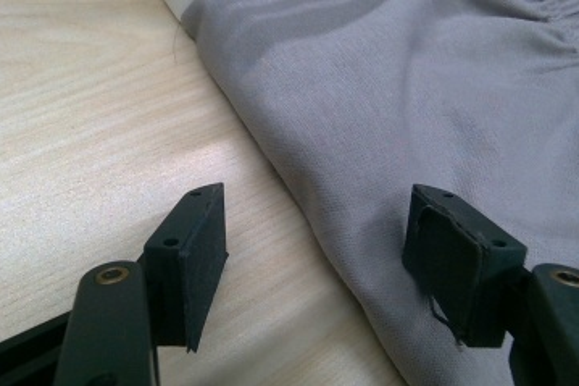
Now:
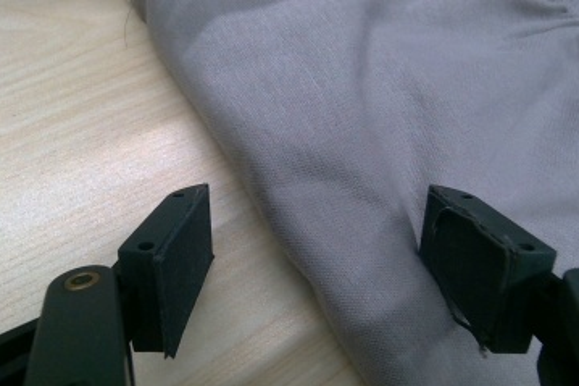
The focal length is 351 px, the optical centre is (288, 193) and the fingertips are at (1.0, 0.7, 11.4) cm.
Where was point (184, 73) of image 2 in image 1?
[243, 94]
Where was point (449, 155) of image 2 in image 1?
[485, 179]
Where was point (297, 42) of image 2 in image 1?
[350, 71]
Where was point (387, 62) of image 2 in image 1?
[428, 90]
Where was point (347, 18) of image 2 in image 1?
[395, 50]
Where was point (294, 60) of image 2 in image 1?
[349, 87]
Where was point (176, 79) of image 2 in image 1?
[229, 98]
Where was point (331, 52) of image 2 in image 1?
[383, 81]
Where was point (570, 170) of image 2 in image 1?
out of view
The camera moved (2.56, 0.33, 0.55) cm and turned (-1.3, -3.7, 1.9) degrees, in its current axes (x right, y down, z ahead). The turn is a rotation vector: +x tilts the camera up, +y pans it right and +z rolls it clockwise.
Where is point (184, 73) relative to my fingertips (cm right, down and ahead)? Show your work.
In image 1: (243, 94)
Lens distortion: small
Without the rotation = (243, 94) rotated by (1.3, 3.7, -1.9) degrees = (262, 87)
Shift in x = 262 - 184 = 78 px
Pixels from centre = 262 - 288 = -26 px
Depth = (focal length * move right - pixels from centre * move ahead) / shift = (351 * 2.56 - (-26) * 0.55) / 78 = (898.56 - (-14.3)) / 78 = 912.86 / 78 = 11.7 cm
Right of the camera = (x - centre x) * depth / focal length = (184 - 288) * 11.7 / 351 = -3.5 cm
Down from the camera = (y - centre y) * depth / focal length = (73 - 193) * 11.7 / 351 = -4.0 cm
From the fingertips = (right, down, depth) - fingertips = (-3.5, -4.0, 11.7) - (1.0, 0.7, 11.4) = (-4.5, -4.7, 0.3) cm
Between the fingers? no
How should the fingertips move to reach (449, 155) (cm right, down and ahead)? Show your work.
In image 1: (485, 179)
Lens distortion: small
Without the rotation = (485, 179) rotated by (1.3, 3.7, -1.9) degrees = (516, 163)
Shift in x = 516 - 449 = 67 px
Pixels from centre = 516 - 288 = 228 px
Depth = (focal length * move right - pixels from centre * move ahead) / shift = (351 * 2.56 - 228 * 0.55) / 67 = (898.56 - 125.4) / 67 = 773.16 / 67 = 11.5 cm
Right of the camera = (x - centre x) * depth / focal length = (449 - 288) * 11.5 / 351 = 5.3 cm
Down from the camera = (y - centre y) * depth / focal length = (155 - 193) * 11.5 / 351 = -1.2 cm
From the fingertips = (right, down, depth) - fingertips = (5.3, -1.2, 11.5) - (1.0, 0.7, 11.4) = (4.3, -1.9, 0.1) cm
Between the fingers? no
